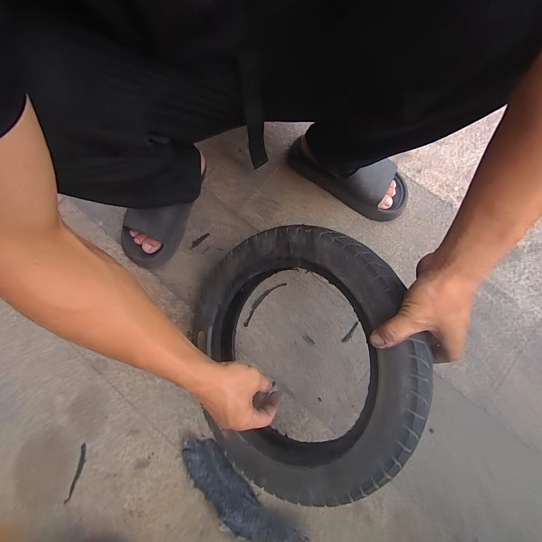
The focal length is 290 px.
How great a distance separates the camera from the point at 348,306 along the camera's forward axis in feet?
1.828

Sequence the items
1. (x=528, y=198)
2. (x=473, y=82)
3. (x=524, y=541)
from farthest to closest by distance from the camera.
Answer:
(x=524, y=541) > (x=473, y=82) > (x=528, y=198)

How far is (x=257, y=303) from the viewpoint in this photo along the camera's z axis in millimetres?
560

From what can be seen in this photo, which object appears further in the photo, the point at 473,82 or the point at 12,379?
the point at 12,379

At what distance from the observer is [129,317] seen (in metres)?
0.272

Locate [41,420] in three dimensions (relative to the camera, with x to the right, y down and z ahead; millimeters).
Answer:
(-400, 261, 502)

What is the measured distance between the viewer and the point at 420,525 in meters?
0.483

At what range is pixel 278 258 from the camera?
1.358 feet

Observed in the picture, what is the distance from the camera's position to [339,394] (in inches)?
20.79

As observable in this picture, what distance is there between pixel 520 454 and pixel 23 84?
81.0cm

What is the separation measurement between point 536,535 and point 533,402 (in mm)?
211

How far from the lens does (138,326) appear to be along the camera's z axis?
0.911ft

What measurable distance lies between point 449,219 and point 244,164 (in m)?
0.439

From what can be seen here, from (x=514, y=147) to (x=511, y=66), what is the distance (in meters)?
0.075

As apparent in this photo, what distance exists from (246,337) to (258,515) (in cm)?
28.0

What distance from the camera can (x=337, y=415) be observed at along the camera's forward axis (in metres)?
0.520

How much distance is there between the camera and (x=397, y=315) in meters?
0.293

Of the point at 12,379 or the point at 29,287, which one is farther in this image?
the point at 12,379

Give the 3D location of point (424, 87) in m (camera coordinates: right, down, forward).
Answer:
(0.159, -0.190, 0.297)

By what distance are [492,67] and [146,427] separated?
665 mm

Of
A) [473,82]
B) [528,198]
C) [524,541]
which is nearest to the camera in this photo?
[528,198]

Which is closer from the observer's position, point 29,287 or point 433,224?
point 29,287

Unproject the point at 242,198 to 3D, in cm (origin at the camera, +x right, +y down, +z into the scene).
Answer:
(-6.0, -15.1, 60.3)
